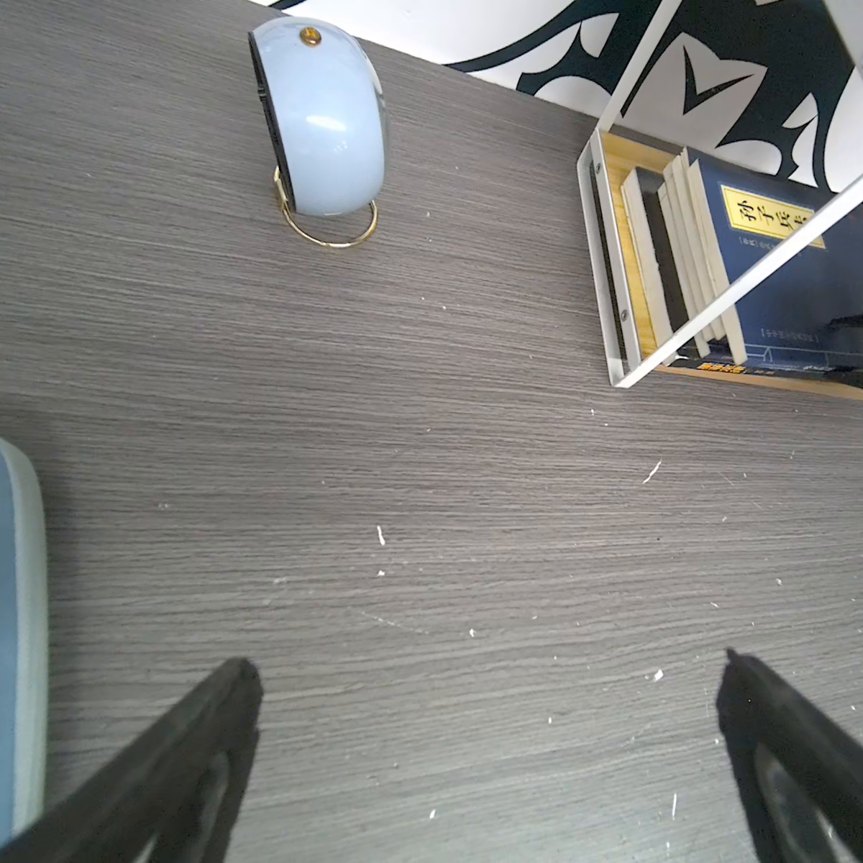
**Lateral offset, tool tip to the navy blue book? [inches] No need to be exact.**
8 inches right to line up with the navy blue book.

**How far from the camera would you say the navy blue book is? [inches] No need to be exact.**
The depth is 12 inches.

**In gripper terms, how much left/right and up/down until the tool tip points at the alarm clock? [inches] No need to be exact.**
Move the gripper 3 inches left and 4 inches up.

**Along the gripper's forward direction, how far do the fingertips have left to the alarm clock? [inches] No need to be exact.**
About 8 inches, forward only.

